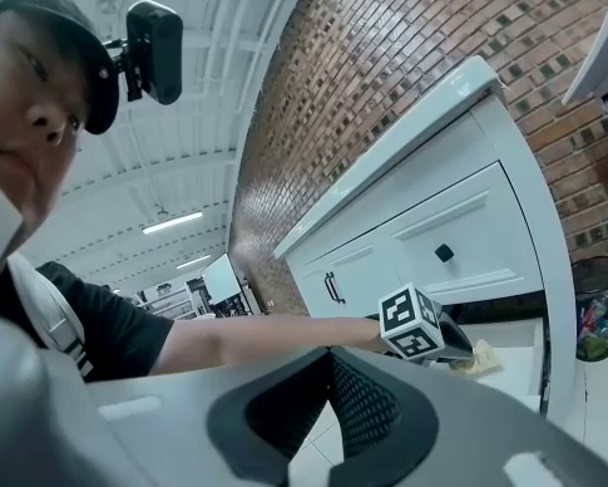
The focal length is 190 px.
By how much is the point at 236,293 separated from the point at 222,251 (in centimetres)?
162.3

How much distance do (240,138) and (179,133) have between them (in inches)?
34.74

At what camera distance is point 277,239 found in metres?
2.390

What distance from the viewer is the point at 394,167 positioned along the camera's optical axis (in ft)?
1.179

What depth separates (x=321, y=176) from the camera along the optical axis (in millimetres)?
1335

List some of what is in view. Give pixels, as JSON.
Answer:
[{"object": "waste bin", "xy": [602, 301]}]

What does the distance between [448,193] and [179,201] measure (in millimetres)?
4493

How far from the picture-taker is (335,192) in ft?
1.597

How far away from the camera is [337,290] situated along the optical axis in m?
0.668

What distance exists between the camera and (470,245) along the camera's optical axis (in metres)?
0.264

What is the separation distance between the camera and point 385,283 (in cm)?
46.6

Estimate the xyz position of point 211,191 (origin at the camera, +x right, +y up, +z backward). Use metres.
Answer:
(-1.940, 1.086, -3.773)

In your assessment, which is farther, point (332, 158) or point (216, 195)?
point (216, 195)

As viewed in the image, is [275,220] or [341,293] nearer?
[341,293]

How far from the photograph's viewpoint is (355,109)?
2.967 feet

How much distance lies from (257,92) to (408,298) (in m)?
2.518

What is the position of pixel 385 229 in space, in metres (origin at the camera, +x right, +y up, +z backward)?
(0.191, 0.036, -0.419)

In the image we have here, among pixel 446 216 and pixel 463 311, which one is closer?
pixel 446 216
